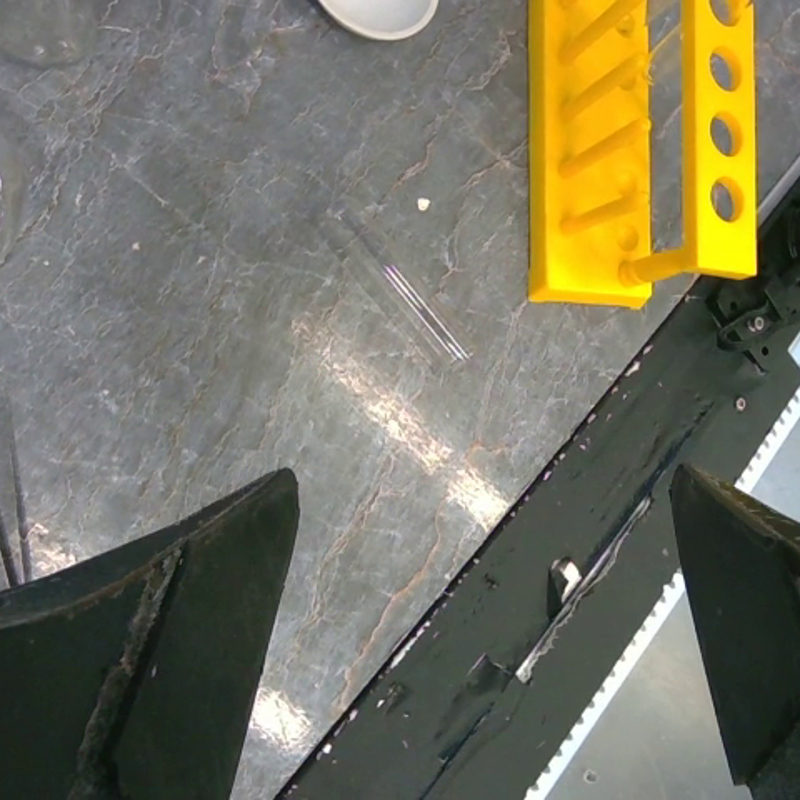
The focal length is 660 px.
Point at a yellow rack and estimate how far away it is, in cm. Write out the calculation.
Pixel: (590, 159)
Edges: (530, 154), (754, 154)
Span in pixels = 754 - 530 = 224 px
Actual span ≈ 11.7 cm
Depth = focal length * actual span / span in pixels = 660 * 11.7 / 224 = 34.5 cm
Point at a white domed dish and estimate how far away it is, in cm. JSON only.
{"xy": [402, 24], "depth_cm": 31.4}
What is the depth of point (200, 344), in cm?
29.0
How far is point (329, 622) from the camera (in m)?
0.314
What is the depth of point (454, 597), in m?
0.343
